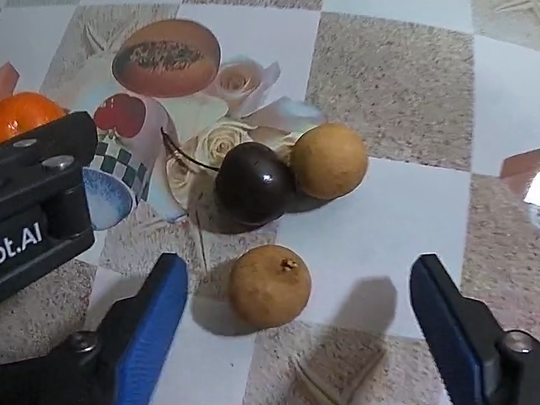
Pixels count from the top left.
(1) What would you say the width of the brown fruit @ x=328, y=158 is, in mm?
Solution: About 24 mm, judging by the image.
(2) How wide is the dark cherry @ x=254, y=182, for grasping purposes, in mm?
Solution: 25 mm
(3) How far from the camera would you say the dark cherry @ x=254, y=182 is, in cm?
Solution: Estimated at 13.0 cm.
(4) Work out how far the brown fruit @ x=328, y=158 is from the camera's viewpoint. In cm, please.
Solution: Somewhere near 12.7 cm.
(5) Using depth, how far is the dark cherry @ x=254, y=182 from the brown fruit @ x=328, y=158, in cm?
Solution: About 2.5 cm, straight-line.
